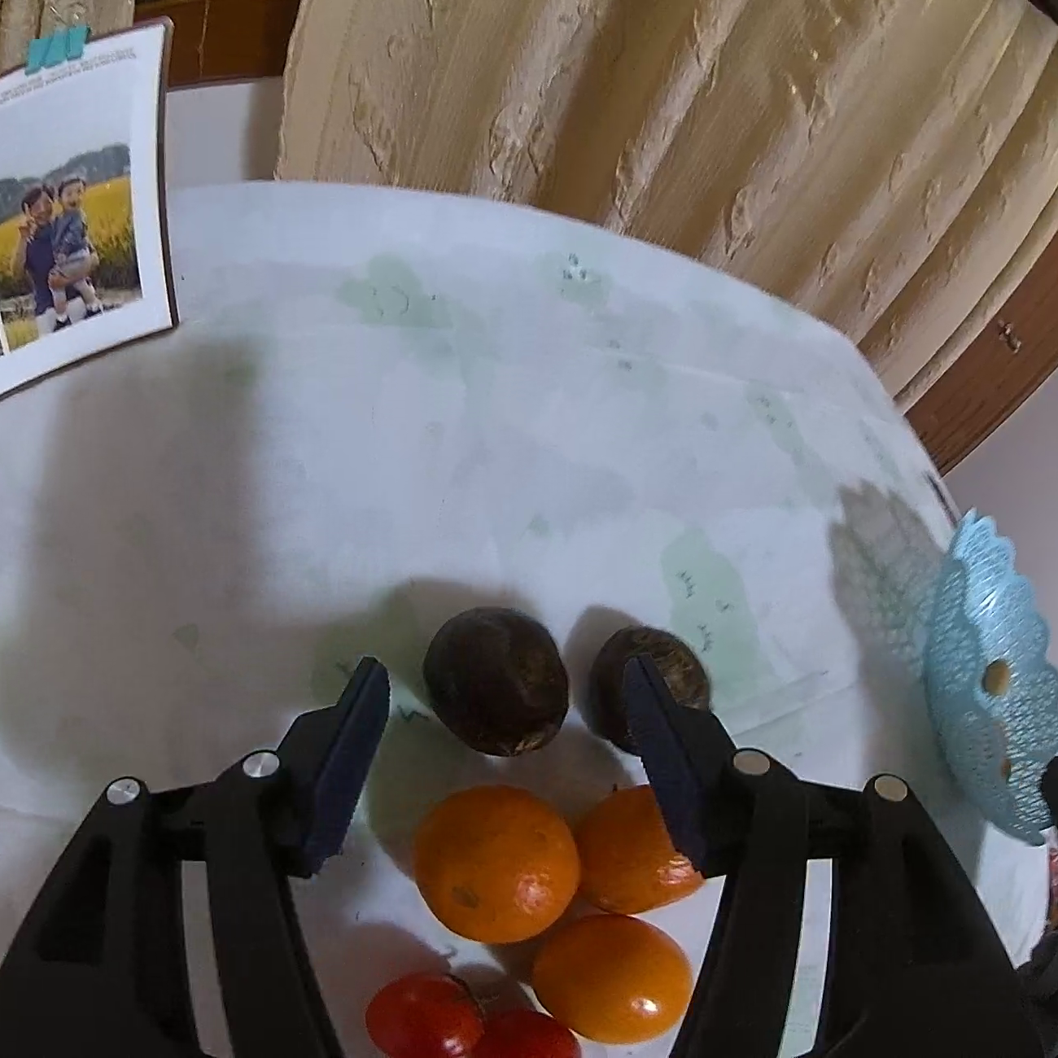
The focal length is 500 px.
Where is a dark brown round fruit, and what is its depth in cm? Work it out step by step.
Pixel: (495, 674)
Edges: (430, 701), (562, 661)
Size in pixels = sqrt((562 - 430)**2 + (701 - 661)**2) = 138 px
True size ~ 3.4 cm
Depth = focal length * true size / size in pixels = 500 * 3.4 / 138 = 12.3 cm
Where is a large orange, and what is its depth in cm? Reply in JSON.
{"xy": [495, 865], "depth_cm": 8.7}
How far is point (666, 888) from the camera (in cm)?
9.4
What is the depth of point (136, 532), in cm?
12.7
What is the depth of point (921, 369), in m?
0.693
